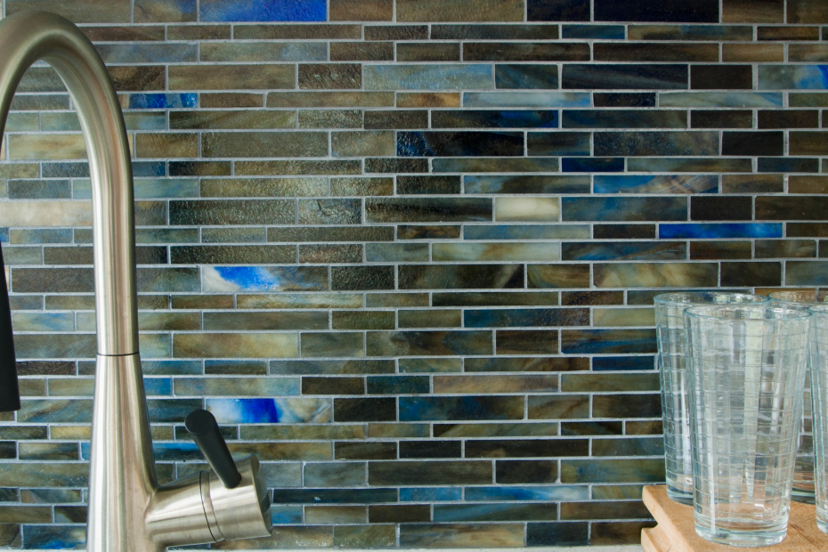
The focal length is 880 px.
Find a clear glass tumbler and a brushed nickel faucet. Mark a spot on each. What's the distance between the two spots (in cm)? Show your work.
Clear glass tumbler: at (745, 418), depth ≈ 53.5 cm
Brushed nickel faucet: at (118, 361), depth ≈ 61.2 cm
Gap in the image plane ≈ 40.9 cm
Depth gap = 61.2 - 53.5 = 7.7 cm
Total distance = √(gap in the image plane² + depth gap²) = √(40.9² + 7.7²) = 41.6 cm
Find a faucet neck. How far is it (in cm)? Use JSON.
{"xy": [98, 133], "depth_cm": 60.8}
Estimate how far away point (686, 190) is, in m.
0.708
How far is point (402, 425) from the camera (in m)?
0.708
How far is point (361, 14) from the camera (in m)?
0.697
